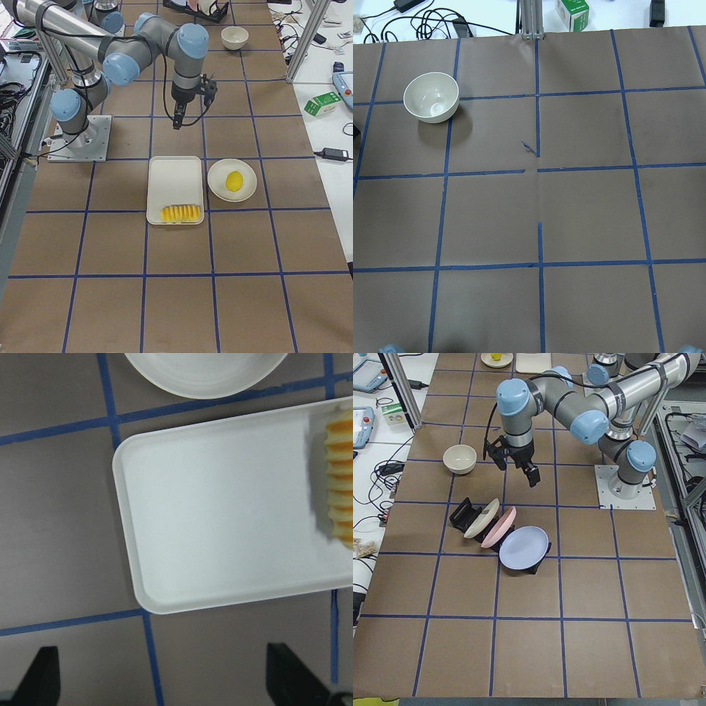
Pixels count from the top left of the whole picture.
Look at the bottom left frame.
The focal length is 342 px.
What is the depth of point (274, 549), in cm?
41.9
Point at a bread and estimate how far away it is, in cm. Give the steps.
Pixel: (346, 478)
Opposite edges: (346, 409), (346, 547)
Apparent size = 547 - 409 = 138 px
True size: about 15.2 cm
Distance = focal length * true size / apparent size = 342 * 15.2 / 138 = 37.7 cm
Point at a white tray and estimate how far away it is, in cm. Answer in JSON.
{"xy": [215, 515], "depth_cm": 41.0}
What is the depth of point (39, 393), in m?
0.38
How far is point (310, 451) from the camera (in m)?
0.39
